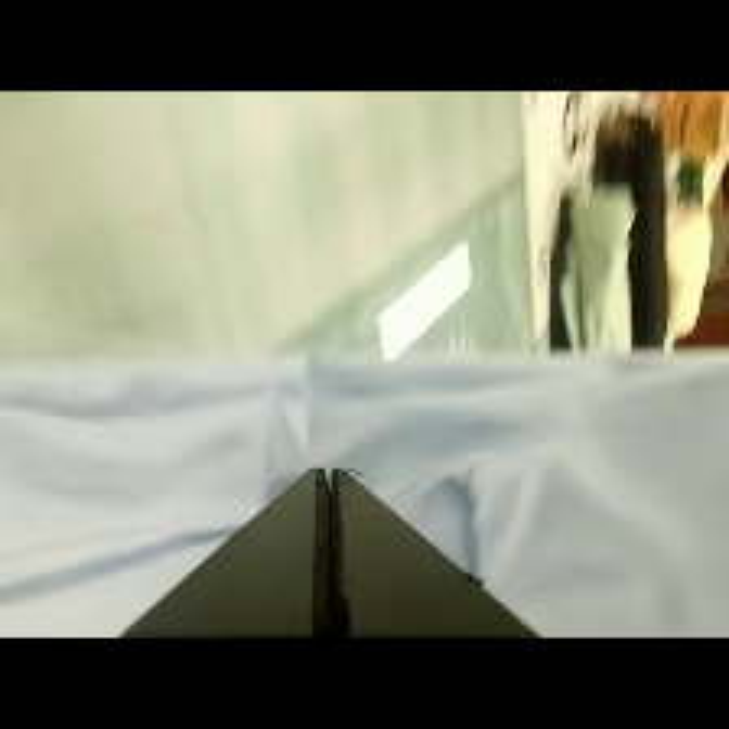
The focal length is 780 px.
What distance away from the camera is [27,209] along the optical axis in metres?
0.243

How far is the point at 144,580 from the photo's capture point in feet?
0.983

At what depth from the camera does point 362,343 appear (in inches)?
17.12

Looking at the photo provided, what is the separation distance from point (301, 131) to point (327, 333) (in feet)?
0.330

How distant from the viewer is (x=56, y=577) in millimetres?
264

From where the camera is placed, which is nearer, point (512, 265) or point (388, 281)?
point (388, 281)

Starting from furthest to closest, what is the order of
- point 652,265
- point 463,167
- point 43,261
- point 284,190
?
point 652,265 → point 463,167 → point 284,190 → point 43,261

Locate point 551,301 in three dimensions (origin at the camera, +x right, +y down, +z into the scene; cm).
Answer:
(19.8, -7.1, 72.9)

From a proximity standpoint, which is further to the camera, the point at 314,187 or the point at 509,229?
the point at 509,229

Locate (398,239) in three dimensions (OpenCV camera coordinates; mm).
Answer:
(35, -82, 467)

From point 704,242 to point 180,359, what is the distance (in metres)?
1.069

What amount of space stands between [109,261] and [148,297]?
0.077 feet

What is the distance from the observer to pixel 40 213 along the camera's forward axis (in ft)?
0.812

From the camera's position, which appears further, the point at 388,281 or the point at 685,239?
the point at 685,239

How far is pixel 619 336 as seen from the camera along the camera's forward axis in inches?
30.83

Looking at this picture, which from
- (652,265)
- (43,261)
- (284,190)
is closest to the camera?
(43,261)

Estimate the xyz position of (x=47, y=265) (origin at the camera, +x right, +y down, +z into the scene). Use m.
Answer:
(-0.095, -0.036, 0.253)

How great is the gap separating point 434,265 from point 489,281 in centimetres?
10.9

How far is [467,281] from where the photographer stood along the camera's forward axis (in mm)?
563

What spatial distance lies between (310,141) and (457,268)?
0.656ft

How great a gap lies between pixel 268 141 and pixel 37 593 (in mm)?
208

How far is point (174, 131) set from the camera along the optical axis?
29.3cm

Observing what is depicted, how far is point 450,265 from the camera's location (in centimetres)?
53.7
